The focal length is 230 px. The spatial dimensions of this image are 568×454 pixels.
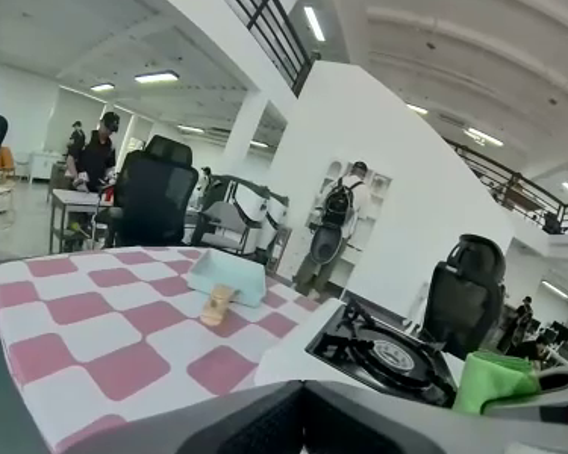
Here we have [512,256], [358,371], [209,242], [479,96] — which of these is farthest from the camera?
[479,96]

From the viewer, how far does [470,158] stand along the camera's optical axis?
4.192 m

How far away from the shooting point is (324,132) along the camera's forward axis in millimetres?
3533

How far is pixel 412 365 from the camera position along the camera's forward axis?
24.9cm

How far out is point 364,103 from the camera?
334.3cm

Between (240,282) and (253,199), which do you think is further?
(253,199)

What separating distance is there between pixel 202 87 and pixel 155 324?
4.721 m

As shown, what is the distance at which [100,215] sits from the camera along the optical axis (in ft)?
5.184

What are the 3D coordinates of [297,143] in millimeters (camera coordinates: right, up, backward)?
(208, 1369, -3690)

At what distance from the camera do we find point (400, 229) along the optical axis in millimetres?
3007

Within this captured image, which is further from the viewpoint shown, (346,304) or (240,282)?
(240,282)

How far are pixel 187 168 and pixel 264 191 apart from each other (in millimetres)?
1175

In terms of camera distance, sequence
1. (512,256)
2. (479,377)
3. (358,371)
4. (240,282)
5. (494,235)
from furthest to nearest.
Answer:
(512,256)
(494,235)
(240,282)
(358,371)
(479,377)

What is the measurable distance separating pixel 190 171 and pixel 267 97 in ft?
7.124

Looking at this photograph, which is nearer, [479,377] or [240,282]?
[479,377]

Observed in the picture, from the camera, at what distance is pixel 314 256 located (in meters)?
2.450

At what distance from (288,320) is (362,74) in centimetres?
419.8

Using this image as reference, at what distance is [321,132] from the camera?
3.550 meters

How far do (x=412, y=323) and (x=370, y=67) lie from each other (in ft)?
21.976

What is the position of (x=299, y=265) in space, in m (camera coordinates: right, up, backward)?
(0.202, -0.520, -3.047)

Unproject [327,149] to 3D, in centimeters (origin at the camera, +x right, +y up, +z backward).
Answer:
(65.8, 121.7, -348.0)

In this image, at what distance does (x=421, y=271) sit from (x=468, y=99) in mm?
5686

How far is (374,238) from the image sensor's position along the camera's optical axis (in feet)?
10.226
